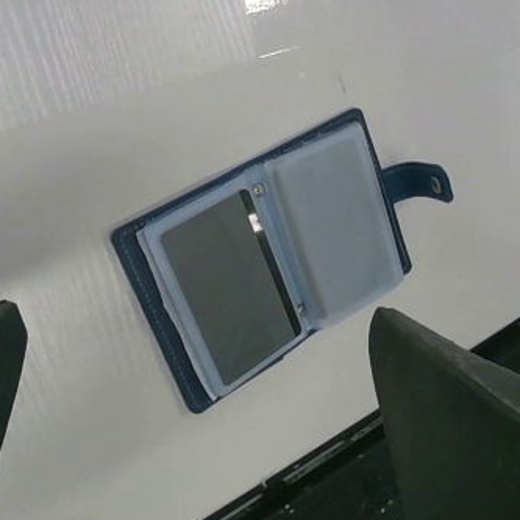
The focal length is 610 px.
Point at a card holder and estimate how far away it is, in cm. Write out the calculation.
Position in the image: (263, 256)
Endpoints: (150, 323), (443, 173)
Span in pixels = √((443 − 150)² + (323 − 173)²) = 329 px
Actual span ≈ 17.2 cm
Depth = focal length × actual span / span in pixels = 610 × 17.2 / 329 = 31.9 cm
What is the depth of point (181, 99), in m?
0.290
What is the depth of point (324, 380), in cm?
34.6
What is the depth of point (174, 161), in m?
0.291
